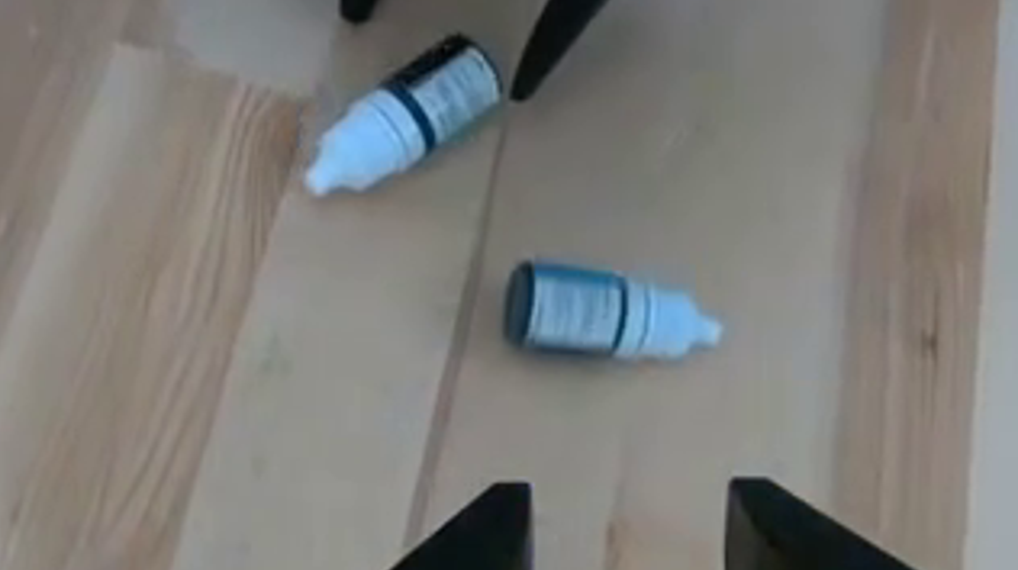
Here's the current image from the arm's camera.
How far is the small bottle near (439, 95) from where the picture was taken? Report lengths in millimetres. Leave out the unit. 234
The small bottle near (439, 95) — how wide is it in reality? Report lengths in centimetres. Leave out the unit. 1.7
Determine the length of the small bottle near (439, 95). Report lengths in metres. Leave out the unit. 0.050
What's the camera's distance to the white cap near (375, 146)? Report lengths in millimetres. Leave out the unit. 228
